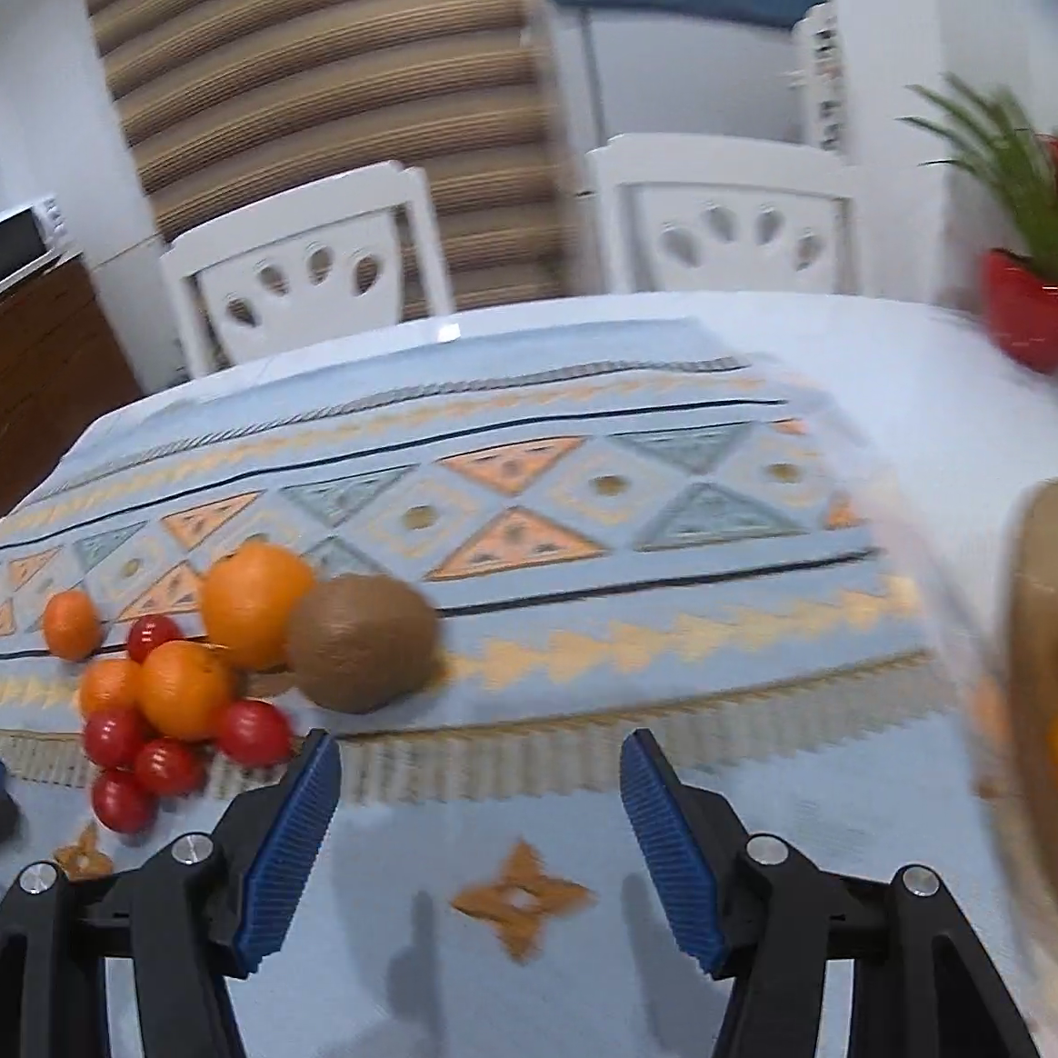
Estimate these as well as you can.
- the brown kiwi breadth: 6.0 centimeters.
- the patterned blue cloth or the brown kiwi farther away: The patterned blue cloth.
